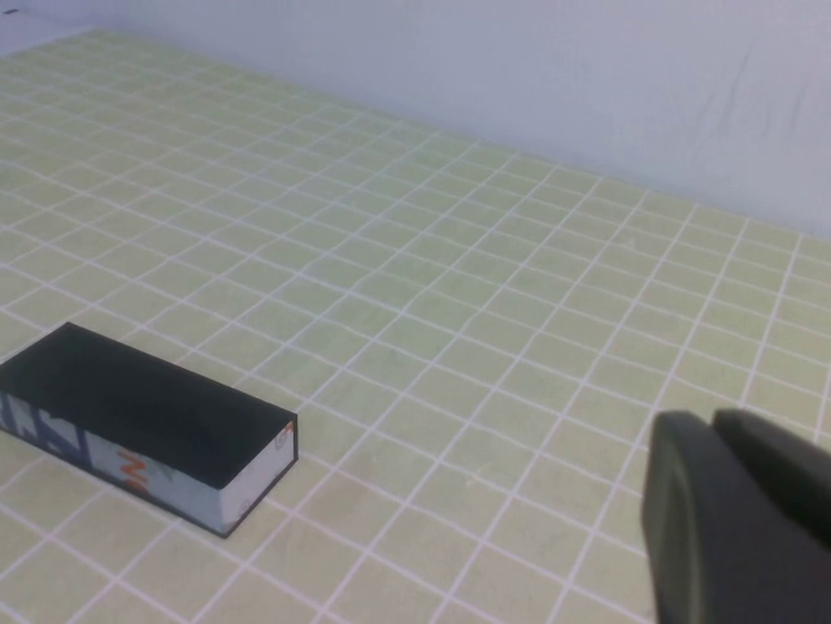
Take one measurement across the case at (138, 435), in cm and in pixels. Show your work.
Actual size ≈ 7.4 cm
Opposite edges: (118, 486), (168, 363)
Size in the image = √((168 - 118)² + (486 - 363)²) = 133 px
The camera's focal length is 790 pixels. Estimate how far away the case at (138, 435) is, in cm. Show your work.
Depth = focal length × actual size / size in the image = 790 × 7.4 / 133 = 44.0 cm
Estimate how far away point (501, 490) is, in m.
0.474
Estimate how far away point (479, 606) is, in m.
0.410
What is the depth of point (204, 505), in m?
0.411
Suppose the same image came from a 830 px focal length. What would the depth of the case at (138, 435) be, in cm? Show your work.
Depth = focal length × actual size / size in the image = 830 × 7.4 / 133 = 46.2 cm
